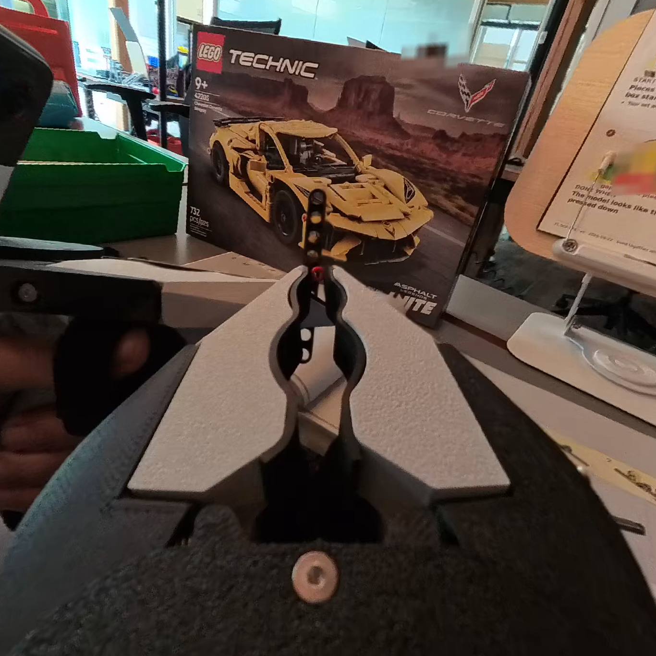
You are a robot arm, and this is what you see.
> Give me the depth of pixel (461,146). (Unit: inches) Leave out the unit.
14.5
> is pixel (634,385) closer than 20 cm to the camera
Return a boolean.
false
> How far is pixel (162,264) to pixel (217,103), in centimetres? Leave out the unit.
38.5
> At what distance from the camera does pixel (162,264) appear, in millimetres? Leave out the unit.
175
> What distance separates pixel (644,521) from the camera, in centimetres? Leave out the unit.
27.5
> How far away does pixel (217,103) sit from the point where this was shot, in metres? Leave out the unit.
0.461
